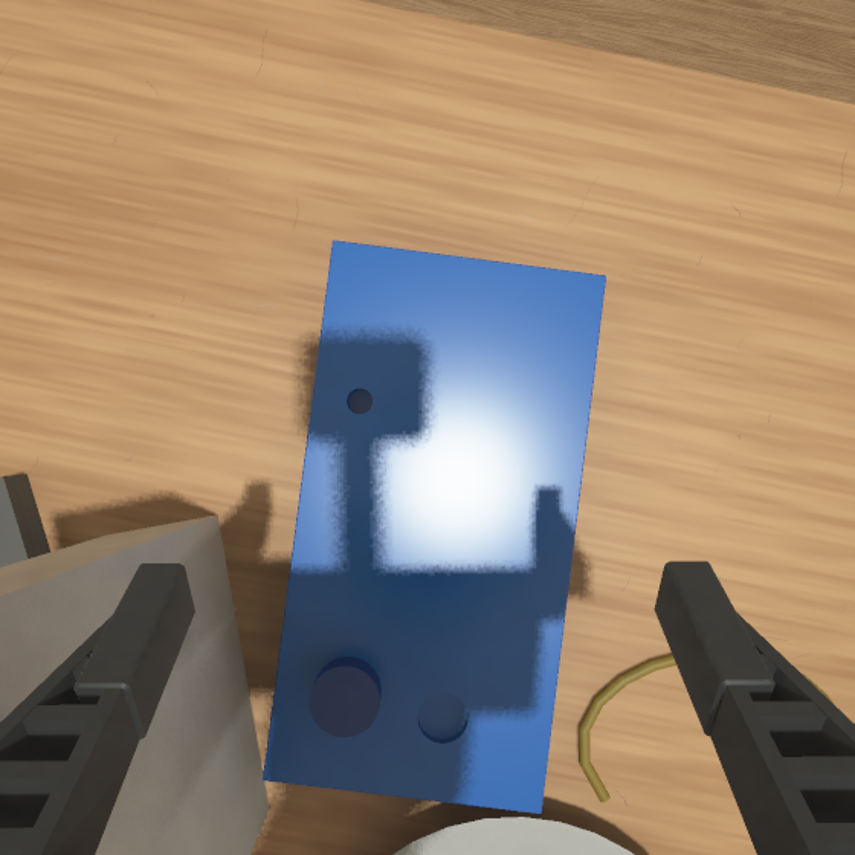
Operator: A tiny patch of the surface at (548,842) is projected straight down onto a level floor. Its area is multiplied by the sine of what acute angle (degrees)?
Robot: 70
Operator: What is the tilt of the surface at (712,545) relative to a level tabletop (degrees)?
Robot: 0
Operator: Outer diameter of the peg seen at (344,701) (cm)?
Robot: 2.4
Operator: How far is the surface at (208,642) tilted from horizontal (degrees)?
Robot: 90
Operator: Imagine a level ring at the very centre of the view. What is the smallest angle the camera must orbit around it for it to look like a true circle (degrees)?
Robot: 1
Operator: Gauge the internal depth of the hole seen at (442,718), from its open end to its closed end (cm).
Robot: 0.4
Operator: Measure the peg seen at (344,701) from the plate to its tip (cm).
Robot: 1.0
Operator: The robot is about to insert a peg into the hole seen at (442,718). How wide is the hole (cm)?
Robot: 1.8
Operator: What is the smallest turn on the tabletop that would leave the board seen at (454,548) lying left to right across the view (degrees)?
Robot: 83
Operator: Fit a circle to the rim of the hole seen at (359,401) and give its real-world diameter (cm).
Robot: 0.9
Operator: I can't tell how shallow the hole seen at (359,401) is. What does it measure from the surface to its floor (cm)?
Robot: 0.8
